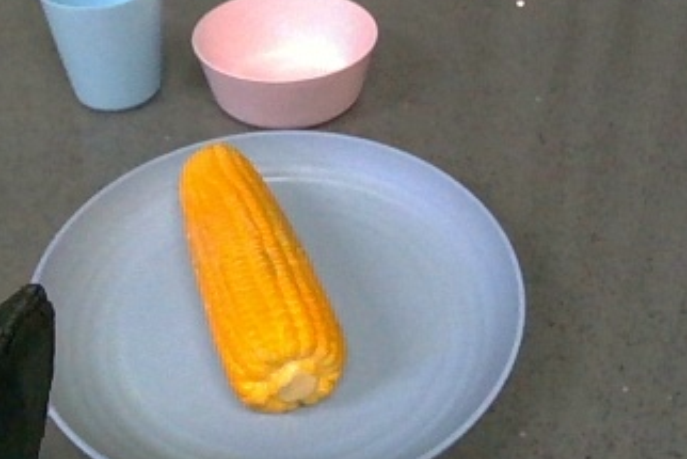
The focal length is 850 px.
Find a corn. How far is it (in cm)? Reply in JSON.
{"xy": [272, 319], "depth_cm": 34.7}
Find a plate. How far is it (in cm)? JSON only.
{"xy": [419, 270], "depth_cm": 42.6}
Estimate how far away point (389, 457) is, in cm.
33.6
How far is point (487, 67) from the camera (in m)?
0.608
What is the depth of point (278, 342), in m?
0.340
